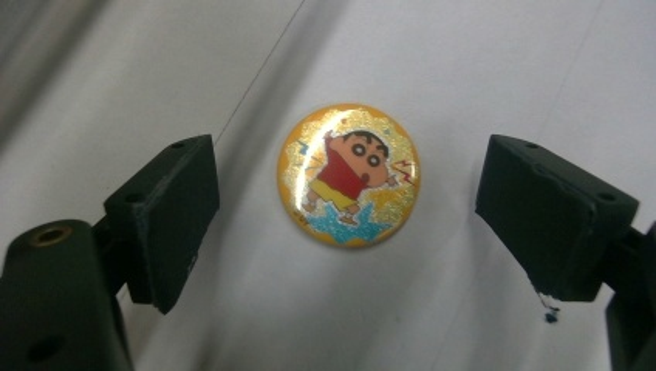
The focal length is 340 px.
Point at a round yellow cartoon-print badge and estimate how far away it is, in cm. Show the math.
Position in the image: (348, 158)
Edge pixels: (344, 244), (354, 104)
Size in pixels = √((354 - 344)² + (244 - 104)²) = 140 px
Actual size ≈ 4.4 cm
Distance = focal length · actual size / size in pixels = 340 · 4.4 / 140 = 10.7 cm
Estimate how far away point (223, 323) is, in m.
0.100
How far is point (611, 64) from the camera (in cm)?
11.7
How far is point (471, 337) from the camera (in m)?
0.103
